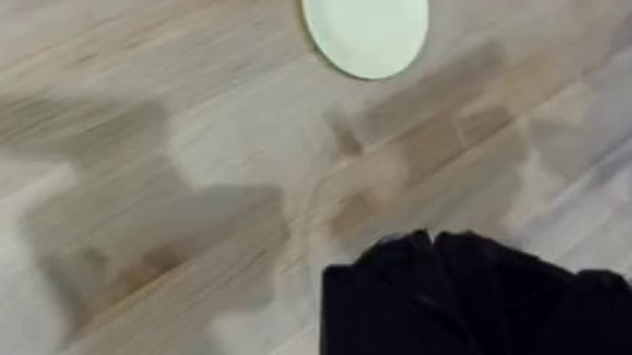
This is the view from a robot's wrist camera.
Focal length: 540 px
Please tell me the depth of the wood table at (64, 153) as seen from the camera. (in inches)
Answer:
13.2 inches.
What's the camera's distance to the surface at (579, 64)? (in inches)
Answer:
21.7 inches.
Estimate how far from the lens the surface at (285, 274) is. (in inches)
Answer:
15.7 inches.
